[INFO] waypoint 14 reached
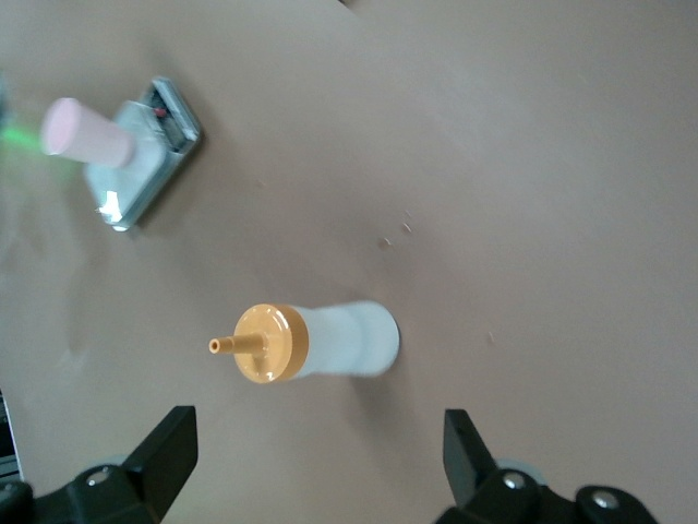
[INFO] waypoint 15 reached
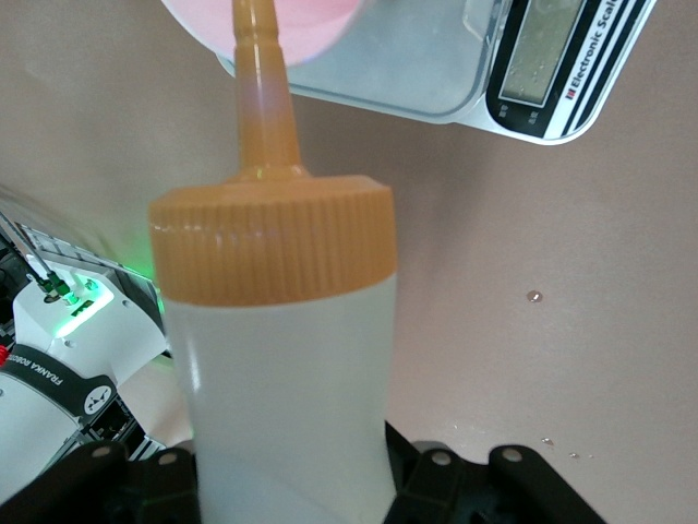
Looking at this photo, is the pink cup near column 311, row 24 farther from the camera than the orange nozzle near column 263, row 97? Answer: yes
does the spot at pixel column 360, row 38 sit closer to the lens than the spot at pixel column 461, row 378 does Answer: yes
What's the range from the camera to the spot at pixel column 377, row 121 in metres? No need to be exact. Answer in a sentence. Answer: The camera's distance to the spot at pixel column 377, row 121 comes out to 0.26 meters.
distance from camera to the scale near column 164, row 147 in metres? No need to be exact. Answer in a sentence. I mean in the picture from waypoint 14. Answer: The scale near column 164, row 147 has a depth from the camera of 0.58 meters.
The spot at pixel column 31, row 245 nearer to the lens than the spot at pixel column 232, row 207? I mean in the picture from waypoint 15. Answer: no
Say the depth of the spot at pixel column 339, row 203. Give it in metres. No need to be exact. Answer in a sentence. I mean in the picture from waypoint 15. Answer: The range from the camera to the spot at pixel column 339, row 203 is 0.08 meters.
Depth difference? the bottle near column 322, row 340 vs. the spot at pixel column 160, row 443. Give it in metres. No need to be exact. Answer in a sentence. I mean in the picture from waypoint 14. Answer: Relative to the camera, the bottle near column 322, row 340 is deeper than the spot at pixel column 160, row 443 by 0.18 meters.
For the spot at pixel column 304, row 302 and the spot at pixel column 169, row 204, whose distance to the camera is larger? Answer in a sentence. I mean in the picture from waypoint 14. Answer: Between the spot at pixel column 304, row 302 and the spot at pixel column 169, row 204, the more distant from the lens is the spot at pixel column 169, row 204.
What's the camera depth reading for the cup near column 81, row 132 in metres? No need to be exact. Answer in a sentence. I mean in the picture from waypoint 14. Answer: The camera depth at the cup near column 81, row 132 is 0.54 meters.
